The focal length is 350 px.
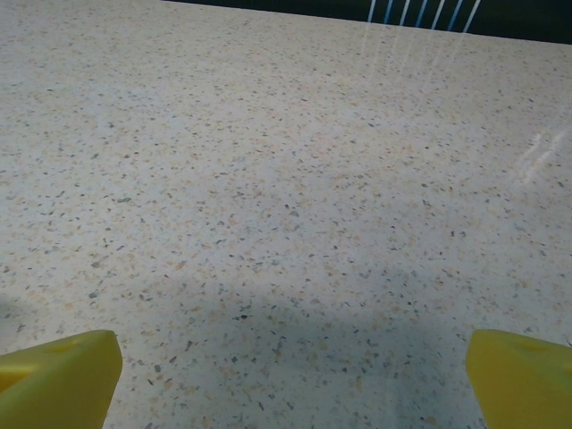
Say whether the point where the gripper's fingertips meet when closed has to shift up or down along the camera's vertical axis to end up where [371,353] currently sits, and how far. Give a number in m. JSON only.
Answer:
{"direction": "down", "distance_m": 0.028}

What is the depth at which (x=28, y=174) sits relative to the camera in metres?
0.21

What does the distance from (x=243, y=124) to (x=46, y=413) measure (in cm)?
21.9

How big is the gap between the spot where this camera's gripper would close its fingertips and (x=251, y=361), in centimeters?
7.2

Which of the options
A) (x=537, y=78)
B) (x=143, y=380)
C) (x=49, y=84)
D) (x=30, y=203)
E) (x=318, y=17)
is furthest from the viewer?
(x=318, y=17)

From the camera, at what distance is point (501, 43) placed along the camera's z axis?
371mm

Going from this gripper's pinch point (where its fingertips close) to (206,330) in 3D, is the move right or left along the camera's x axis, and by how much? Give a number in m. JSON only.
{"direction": "left", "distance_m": 0.039}

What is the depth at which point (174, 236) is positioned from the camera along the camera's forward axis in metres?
0.19

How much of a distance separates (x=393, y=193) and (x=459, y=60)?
0.683 feet

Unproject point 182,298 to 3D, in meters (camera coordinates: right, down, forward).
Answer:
(-0.052, 0.039, 0.172)

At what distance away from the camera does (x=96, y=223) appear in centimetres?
19.6

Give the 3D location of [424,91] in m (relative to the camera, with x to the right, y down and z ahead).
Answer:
(0.119, -0.110, 0.302)

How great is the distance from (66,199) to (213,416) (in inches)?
5.90

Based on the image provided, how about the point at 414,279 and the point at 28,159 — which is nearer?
the point at 414,279

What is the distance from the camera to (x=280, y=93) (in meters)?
0.29

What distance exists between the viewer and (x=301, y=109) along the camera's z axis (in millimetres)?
274

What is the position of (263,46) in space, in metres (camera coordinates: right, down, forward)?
(-0.023, -0.165, 0.333)

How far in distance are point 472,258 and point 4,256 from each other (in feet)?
0.83

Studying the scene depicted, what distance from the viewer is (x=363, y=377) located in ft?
0.51

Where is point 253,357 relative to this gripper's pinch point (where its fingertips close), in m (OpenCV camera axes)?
(-0.017, 0.028, 0.064)

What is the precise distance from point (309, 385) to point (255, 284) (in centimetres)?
5.5

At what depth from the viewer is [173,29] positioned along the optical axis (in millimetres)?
343

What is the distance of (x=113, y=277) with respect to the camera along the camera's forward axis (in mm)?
177

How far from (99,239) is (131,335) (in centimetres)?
6.1

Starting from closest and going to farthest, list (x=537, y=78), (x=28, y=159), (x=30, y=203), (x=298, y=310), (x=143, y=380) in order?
(x=143, y=380)
(x=298, y=310)
(x=30, y=203)
(x=28, y=159)
(x=537, y=78)

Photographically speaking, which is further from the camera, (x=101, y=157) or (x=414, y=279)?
(x=101, y=157)

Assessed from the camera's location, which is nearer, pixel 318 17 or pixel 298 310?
pixel 298 310
